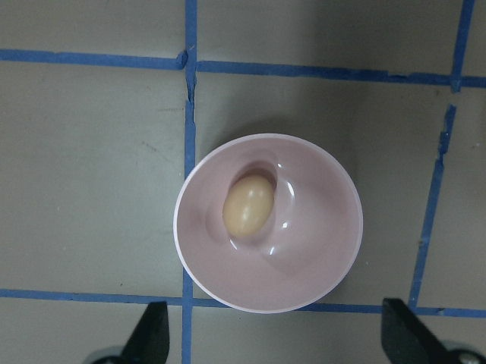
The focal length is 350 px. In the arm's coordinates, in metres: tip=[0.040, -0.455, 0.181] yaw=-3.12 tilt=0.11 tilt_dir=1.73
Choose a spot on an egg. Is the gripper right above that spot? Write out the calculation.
Egg: pixel (248, 202)
Going straight down, the gripper lands at: (257, 209)
Error right in the picture ≈ -0.007 m
Error up in the picture ≈ 0.006 m
Picture right, in the arm's axes = (cos(yaw), sin(yaw)) = (cos(-3.12), sin(-3.12)) = (-1.000, -0.022)
Picture up, in the arm's axes = (-sin(yaw), cos(yaw)) = (0.022, -1.000)
Move = error right × picture right + error up × picture up = -0.007 × (-1.000, -0.022) + 0.006 × (0.022, -1.000) = (0.007, -0.006) m
Target = tip + move = (0.040, -0.455) + (0.007, -0.006) = (0.047, -0.461) m
Length of the move = √(0.007² + (-0.006)²) = 0.009 m
Lined up (within 0.02 m)? 0.009 < 0.02, so yes
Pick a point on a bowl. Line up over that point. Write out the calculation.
Bowl: pixel (277, 269)
Going straight down, the gripper lands at: (257, 209)
Error right in the picture ≈ 0.019 m
Error up in the picture ≈ -0.060 m
Picture right, in the arm's axes = (cos(yaw), sin(yaw)) = (cos(-3.12), sin(-3.12)) = (-1.000, -0.022)
Picture up, in the arm's axes = (-sin(yaw), cos(yaw)) = (0.022, -1.000)
Move = error right × picture right + error up × picture up = 0.019 × (-1.000, -0.022) + (-0.060) × (0.022, -1.000) = (-0.020, 0.060) m
Target = tip + move = (0.040, -0.455) + (-0.020, 0.060) = (0.020, -0.395) m
Length of the move = √((-0.020)² + 0.060²) = 0.063 m
Lined up to begin with (within 0.02 m)? 0.063 ≥ 0.02, so no
